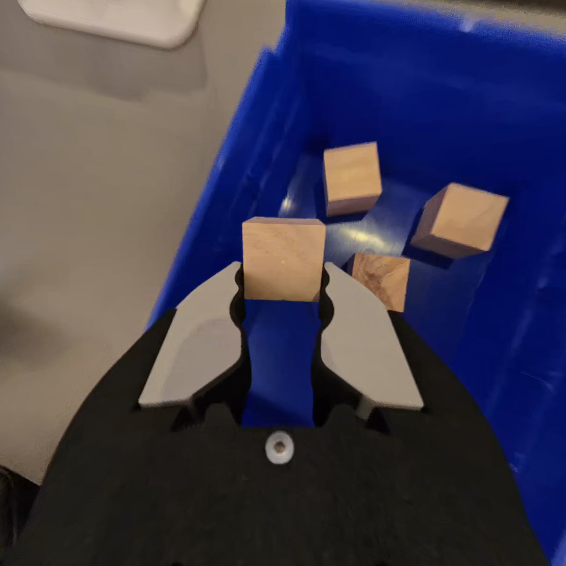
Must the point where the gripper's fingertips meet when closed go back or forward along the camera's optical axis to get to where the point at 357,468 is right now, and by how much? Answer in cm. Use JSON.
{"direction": "back", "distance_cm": 9.7}

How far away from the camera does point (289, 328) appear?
21.9cm

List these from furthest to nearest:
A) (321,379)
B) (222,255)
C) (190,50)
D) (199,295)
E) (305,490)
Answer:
(190,50)
(222,255)
(199,295)
(321,379)
(305,490)

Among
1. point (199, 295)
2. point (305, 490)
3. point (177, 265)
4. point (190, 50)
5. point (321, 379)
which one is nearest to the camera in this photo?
point (305, 490)

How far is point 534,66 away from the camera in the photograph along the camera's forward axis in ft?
0.385

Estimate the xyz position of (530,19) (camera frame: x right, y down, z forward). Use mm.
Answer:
(212, -226, 204)

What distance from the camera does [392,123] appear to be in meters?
0.179

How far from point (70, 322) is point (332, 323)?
296 mm

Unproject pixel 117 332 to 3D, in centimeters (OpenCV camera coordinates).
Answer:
(-17.0, 5.1, 24.4)

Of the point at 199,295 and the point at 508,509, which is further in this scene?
the point at 199,295

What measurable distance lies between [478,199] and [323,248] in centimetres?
13.3

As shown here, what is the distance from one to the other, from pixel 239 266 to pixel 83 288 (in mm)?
232

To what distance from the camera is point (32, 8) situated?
0.893 ft

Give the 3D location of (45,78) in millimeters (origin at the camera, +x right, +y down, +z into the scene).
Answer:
(-271, -233, 271)

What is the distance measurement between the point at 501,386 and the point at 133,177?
1.174 feet

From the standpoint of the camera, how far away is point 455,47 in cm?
12.3

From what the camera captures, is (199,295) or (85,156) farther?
(85,156)

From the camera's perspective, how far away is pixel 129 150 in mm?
252

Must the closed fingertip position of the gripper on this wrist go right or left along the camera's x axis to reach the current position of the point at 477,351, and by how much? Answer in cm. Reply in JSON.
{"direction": "right", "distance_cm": 14.4}

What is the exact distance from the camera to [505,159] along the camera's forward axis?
169 mm

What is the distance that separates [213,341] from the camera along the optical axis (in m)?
0.078

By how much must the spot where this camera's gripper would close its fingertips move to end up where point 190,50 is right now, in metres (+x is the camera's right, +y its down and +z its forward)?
(-0.096, -0.233, 0.104)

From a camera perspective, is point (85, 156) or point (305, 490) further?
point (85, 156)

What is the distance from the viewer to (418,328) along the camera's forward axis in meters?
0.202

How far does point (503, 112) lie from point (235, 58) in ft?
0.790

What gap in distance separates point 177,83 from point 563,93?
0.305 meters

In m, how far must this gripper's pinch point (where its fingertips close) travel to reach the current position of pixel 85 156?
0.276
